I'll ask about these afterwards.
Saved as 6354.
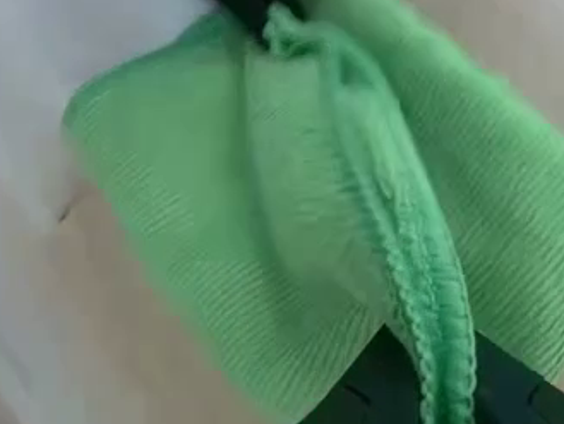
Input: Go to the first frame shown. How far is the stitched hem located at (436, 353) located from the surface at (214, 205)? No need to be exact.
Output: As the crow flies, the stitched hem located at (436, 353) to the surface at (214, 205) is 90 mm.
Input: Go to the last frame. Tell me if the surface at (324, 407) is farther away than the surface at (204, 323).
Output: No
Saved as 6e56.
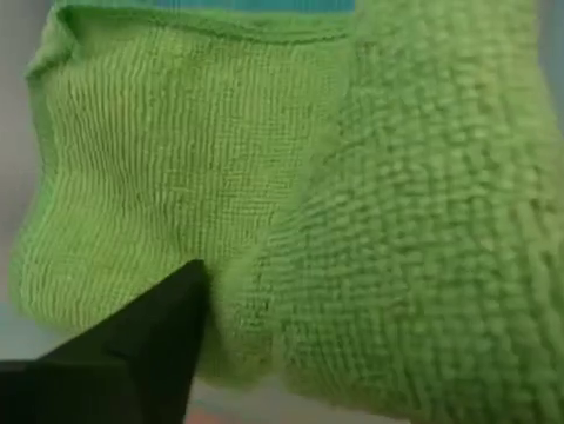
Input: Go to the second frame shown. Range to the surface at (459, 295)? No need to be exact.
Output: The depth of the surface at (459, 295) is 59 mm.
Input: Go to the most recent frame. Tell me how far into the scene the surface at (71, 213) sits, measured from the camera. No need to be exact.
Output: The distance between the lens and the surface at (71, 213) is 120 mm.
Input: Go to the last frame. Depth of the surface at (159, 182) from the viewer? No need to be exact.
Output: Seen from the camera, the surface at (159, 182) lies at a depth of 117 mm.
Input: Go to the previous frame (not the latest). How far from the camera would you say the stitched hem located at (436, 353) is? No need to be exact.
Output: The distance from the camera to the stitched hem located at (436, 353) is 85 mm.
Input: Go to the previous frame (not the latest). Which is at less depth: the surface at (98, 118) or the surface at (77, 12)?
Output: Depth-wise, of the surface at (98, 118) and the surface at (77, 12), the nearer is the surface at (98, 118).
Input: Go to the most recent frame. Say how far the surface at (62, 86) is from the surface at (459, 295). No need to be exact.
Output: The surface at (62, 86) and the surface at (459, 295) sit about 127 mm from each other.
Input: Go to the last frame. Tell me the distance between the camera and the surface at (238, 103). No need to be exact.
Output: The image puts the surface at (238, 103) at a depth of 119 mm.
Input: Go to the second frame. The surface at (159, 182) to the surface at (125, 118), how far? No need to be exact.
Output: A string stretched from the surface at (159, 182) to the surface at (125, 118) would measure 22 mm.
